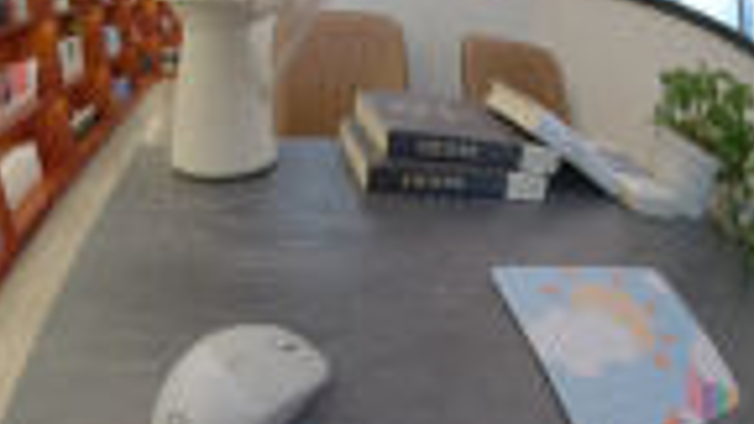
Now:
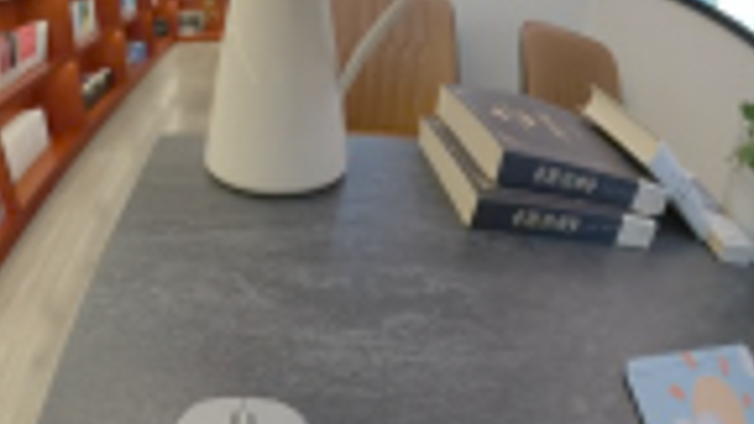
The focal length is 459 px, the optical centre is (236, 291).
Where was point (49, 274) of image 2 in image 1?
[45, 293]
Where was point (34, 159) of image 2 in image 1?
[28, 189]
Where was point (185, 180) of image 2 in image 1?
[152, 174]
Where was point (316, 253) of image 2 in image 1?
[245, 211]
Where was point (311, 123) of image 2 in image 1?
[243, 124]
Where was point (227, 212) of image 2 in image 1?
[185, 191]
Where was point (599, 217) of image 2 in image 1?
[484, 177]
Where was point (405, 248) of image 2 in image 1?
[312, 205]
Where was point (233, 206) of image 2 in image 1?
[189, 187]
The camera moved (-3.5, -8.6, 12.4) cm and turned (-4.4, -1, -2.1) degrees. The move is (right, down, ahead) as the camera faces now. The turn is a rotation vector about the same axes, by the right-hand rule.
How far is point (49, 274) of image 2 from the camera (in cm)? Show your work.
In image 1: (45, 293)
Lens distortion: too large to triangulate
Estimated depth ≈ 151.6 cm
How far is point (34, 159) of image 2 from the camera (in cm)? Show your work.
In image 1: (28, 189)
Lens distortion: too large to triangulate
Estimated depth ≈ 195.6 cm
